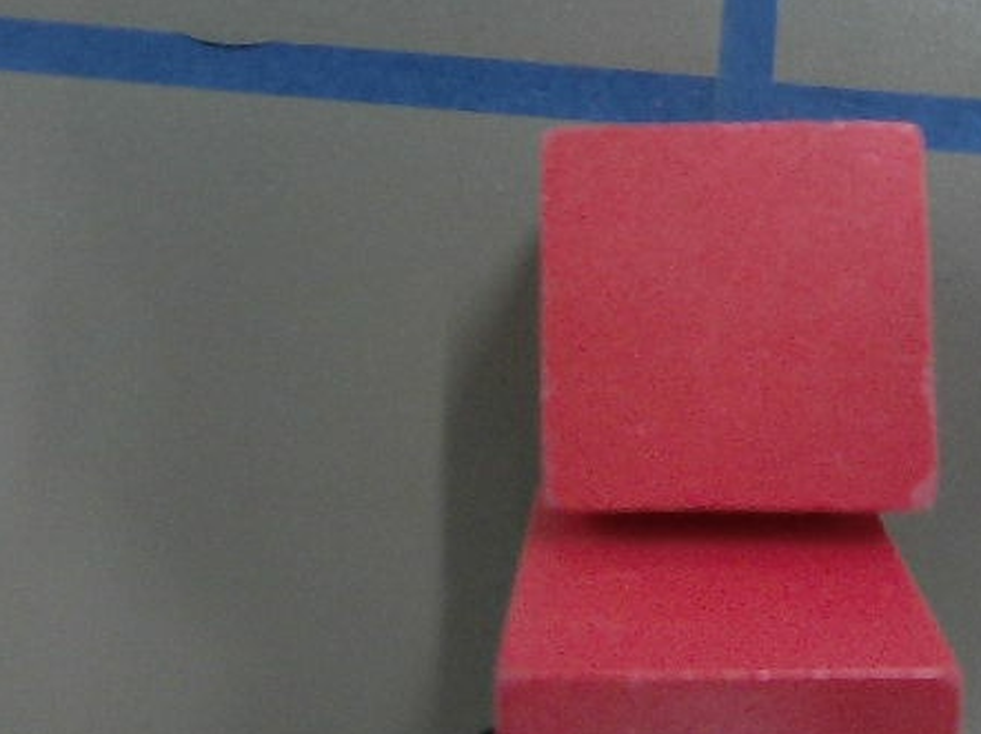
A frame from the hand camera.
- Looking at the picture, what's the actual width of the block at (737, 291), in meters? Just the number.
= 0.050
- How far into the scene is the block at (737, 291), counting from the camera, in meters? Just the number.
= 0.133
